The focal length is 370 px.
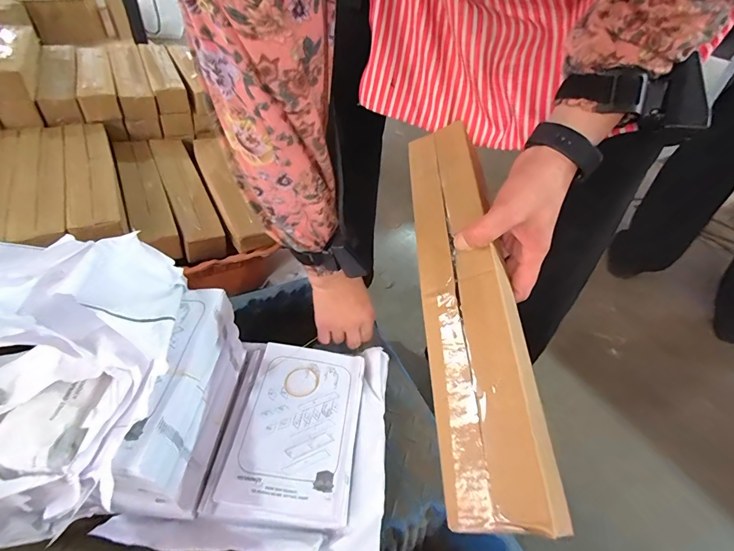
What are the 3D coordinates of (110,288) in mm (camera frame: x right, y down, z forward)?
(-250, 13, 361)

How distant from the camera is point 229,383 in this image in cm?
50.4

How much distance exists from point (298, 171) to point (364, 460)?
0.346m

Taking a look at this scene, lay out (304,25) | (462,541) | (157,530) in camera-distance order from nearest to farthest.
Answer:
(304,25) → (157,530) → (462,541)

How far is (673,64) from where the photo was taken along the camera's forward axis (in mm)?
302

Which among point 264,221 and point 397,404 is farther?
point 397,404

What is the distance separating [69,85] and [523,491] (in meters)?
1.156

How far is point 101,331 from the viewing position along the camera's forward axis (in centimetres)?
36.9

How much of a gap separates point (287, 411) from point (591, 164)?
0.444 metres

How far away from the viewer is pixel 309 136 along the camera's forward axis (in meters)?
0.315

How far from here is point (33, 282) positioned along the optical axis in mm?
374

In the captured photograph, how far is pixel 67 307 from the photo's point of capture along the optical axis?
0.371 meters

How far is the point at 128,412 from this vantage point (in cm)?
32.7

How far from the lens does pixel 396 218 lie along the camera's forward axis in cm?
110.7

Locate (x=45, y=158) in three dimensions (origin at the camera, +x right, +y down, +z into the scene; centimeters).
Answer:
(-63.3, -23.0, 72.8)

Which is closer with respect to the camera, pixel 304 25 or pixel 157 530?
pixel 304 25

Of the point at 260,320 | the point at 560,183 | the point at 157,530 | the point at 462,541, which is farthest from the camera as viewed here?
the point at 260,320

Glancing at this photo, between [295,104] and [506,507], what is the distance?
12.67 inches

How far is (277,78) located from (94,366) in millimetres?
296

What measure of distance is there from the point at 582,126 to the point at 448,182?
136 mm

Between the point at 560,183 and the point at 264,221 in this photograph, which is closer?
the point at 560,183

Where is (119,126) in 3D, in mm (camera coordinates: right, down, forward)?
(-584, -350, 871)

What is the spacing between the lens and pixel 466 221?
0.379m
